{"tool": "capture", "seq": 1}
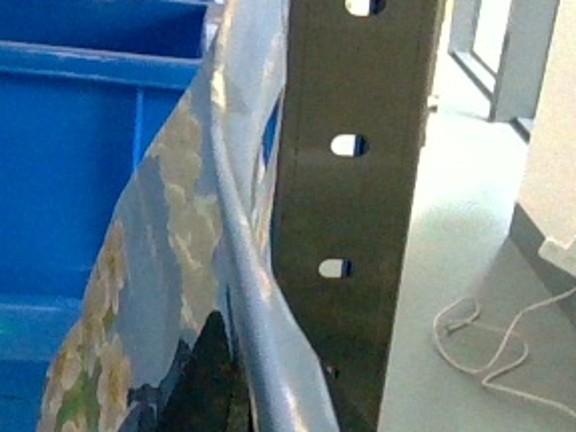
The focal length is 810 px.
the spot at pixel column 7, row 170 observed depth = 16.6 inches
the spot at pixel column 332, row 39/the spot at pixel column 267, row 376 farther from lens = the spot at pixel column 332, row 39
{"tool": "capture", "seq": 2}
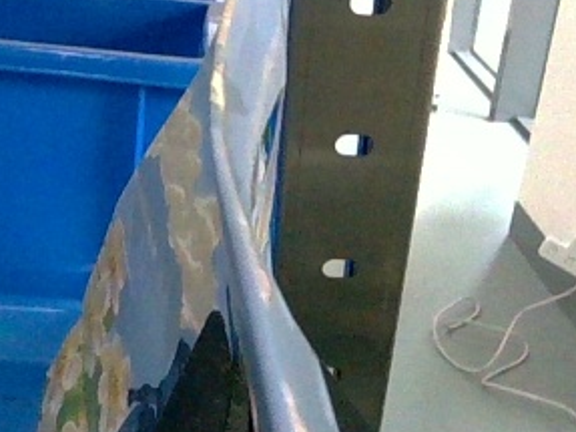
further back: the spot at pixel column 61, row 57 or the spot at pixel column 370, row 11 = the spot at pixel column 61, row 57
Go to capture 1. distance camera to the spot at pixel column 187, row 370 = 3.3 inches
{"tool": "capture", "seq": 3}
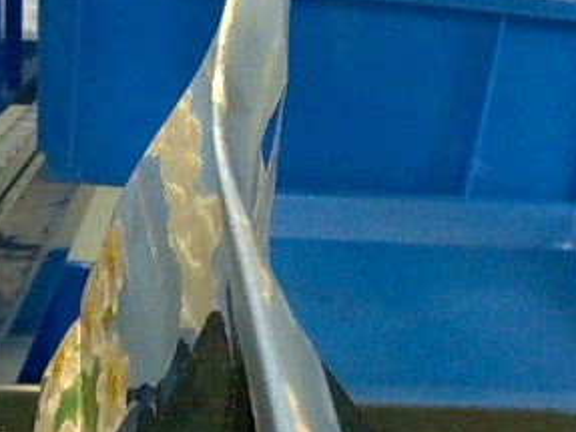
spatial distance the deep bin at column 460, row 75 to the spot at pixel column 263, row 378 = 19.2 inches
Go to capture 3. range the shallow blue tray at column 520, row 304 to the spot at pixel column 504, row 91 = 5.6 inches
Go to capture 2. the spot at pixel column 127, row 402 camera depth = 5.3 inches
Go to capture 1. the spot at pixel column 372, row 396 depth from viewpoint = 12.7 inches
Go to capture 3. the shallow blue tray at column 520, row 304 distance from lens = 20.0 inches
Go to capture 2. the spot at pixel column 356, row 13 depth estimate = 10.1 inches
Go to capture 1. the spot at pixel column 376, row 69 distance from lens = 10.4 inches
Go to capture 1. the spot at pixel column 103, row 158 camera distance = 16.9 inches
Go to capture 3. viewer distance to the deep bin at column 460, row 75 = 21.3 inches
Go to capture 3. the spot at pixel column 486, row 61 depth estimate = 21.3 inches
